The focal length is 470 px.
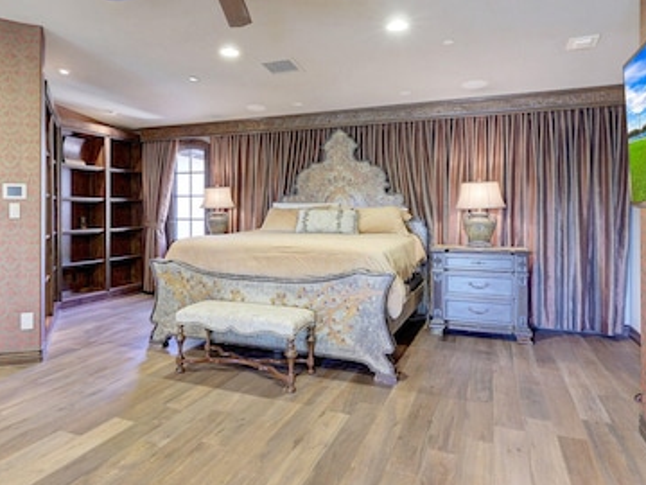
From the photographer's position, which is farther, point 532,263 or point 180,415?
point 532,263

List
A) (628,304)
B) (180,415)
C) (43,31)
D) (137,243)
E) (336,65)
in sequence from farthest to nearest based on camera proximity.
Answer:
(137,243), (628,304), (336,65), (43,31), (180,415)

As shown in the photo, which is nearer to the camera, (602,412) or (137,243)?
(602,412)

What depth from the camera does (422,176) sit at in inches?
218

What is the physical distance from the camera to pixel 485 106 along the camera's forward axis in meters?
5.25

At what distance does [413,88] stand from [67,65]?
3.34 m

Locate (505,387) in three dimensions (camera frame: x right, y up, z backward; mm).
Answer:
(1182, -946, -3400)

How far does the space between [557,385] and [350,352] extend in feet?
4.55

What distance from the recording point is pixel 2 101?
125 inches

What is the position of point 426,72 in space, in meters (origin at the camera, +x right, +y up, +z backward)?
(0.91, 1.55, -4.34)

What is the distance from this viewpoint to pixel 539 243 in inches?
206

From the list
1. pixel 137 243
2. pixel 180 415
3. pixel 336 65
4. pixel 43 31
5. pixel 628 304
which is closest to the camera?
pixel 180 415

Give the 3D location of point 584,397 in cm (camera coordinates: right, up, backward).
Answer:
(160, -95, -325)

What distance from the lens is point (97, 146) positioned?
20.5 ft

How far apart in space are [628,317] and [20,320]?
5.38 metres

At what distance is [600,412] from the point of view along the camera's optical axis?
3.02m

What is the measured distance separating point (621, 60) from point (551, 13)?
1.33m

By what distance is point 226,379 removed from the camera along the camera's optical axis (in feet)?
10.8

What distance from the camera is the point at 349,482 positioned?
2134 millimetres

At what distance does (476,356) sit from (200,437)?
8.16 ft

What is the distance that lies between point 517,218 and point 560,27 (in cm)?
226

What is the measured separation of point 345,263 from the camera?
3463 millimetres
